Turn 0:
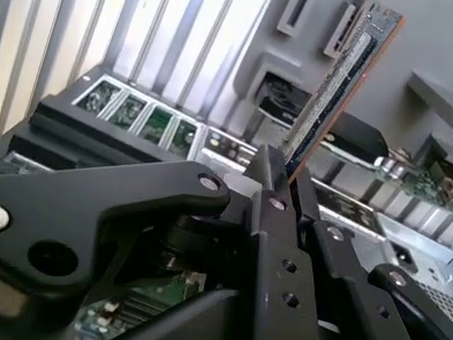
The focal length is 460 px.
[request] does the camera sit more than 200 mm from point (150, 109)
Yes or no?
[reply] Yes
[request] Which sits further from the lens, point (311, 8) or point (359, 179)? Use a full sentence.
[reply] Looking at point (359, 179) and point (311, 8), the one further back is point (359, 179).
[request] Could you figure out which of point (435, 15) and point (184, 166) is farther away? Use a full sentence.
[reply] Ranking point (435, 15) and point (184, 166) by depth, the farther comes out as point (435, 15).
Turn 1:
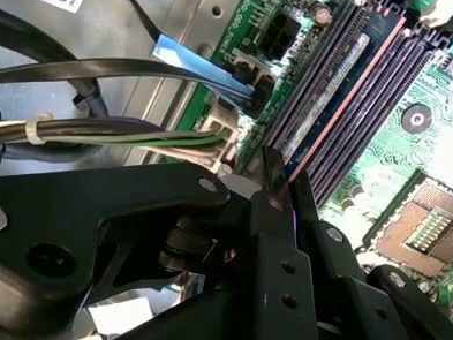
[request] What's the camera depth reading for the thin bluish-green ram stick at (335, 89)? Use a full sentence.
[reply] The thin bluish-green ram stick at (335, 89) sits 166 mm from the camera.
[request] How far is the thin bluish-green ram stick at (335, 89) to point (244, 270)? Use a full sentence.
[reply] The distance of the thin bluish-green ram stick at (335, 89) from point (244, 270) is about 94 mm.
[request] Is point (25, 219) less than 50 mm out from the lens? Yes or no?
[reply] No
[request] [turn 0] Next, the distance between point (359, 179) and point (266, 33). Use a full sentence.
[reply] The straight-line distance between point (359, 179) and point (266, 33) is 143 mm.
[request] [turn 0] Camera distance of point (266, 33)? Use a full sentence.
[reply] From the lens, point (266, 33) is about 327 mm away.
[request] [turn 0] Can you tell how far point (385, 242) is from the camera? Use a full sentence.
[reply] Point (385, 242) has a depth from the camera of 337 mm.
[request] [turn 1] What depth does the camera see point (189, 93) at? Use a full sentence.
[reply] The depth of point (189, 93) is 181 mm.
